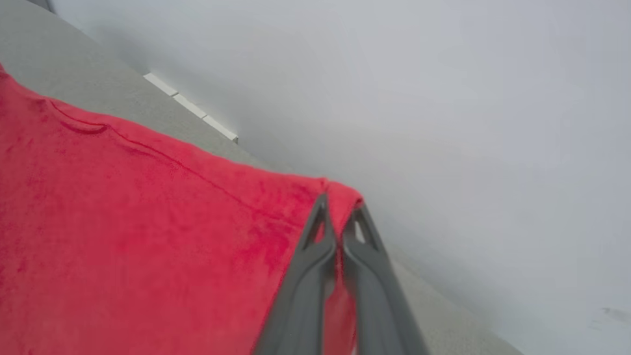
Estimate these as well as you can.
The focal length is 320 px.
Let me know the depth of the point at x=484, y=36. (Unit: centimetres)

33.5 centimeters

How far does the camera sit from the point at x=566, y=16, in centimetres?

28.5 centimeters

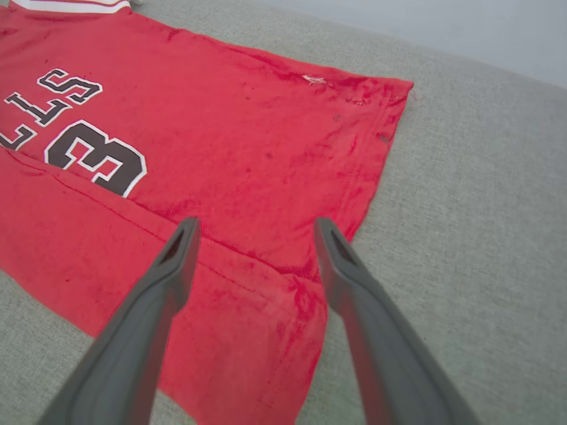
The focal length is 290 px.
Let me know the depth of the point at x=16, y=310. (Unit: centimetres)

15.4 centimeters

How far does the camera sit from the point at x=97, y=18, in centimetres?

27.4 centimeters

